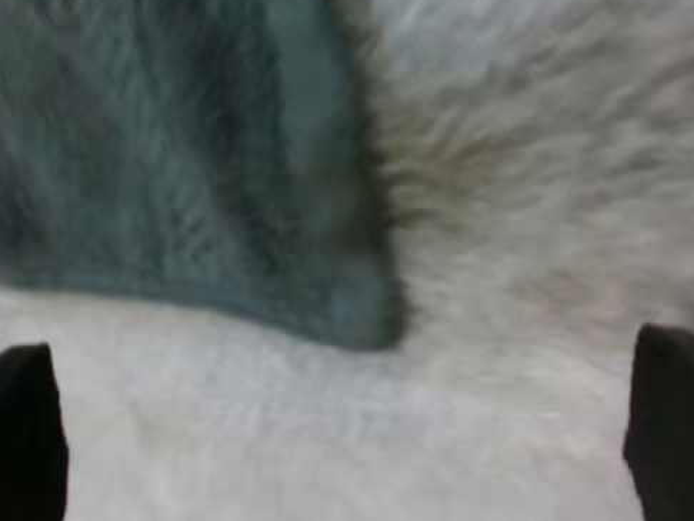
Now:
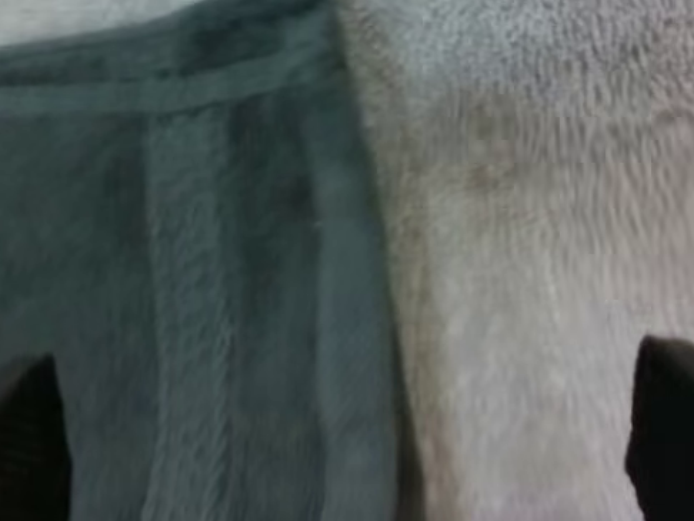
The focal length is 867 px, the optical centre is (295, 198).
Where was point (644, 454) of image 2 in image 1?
on the gripper
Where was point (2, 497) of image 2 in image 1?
on the gripper
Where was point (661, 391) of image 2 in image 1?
on the gripper
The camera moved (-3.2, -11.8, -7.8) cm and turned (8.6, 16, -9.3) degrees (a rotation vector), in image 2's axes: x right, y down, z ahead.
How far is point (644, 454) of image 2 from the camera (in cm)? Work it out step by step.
In image 1: it moves with the camera, so can't triangulate
Depth ≈ 8.3 cm
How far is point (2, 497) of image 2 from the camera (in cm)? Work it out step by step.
In image 1: it moves with the camera, so can't triangulate
Depth ≈ 6.9 cm
